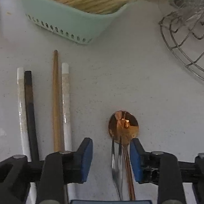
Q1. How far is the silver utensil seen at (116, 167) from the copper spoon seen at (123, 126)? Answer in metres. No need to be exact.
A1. roughly 0.04 metres

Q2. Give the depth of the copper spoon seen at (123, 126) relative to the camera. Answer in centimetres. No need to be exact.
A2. roughly 19 centimetres

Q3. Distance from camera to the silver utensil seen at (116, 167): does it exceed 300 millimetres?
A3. no

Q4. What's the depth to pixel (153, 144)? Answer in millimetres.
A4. roughly 198 millimetres

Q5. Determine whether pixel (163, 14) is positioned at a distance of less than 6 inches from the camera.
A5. no

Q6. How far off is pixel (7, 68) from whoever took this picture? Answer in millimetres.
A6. roughly 205 millimetres

